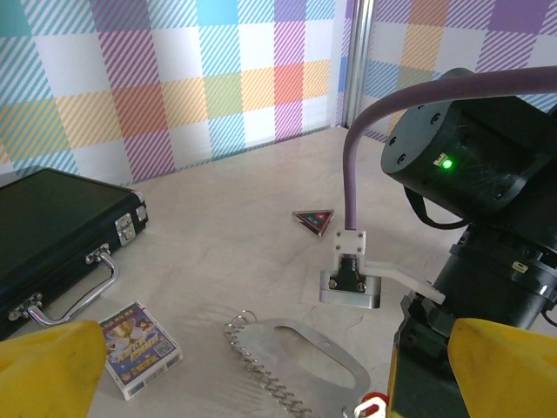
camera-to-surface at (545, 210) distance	18.6cm.
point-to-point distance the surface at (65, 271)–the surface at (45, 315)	5.5cm.
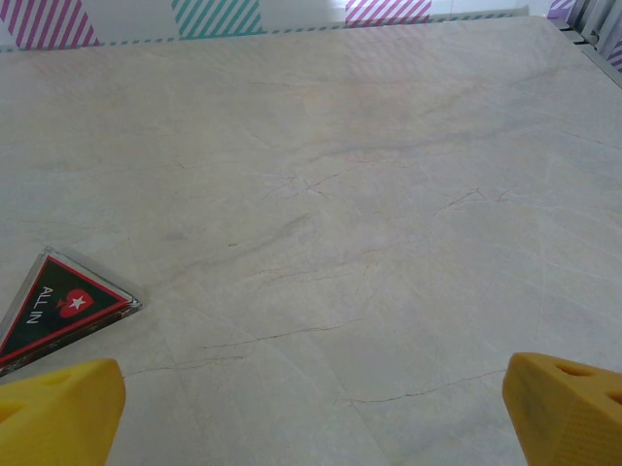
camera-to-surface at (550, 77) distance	30.1cm.
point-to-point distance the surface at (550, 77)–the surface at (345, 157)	19.1cm.
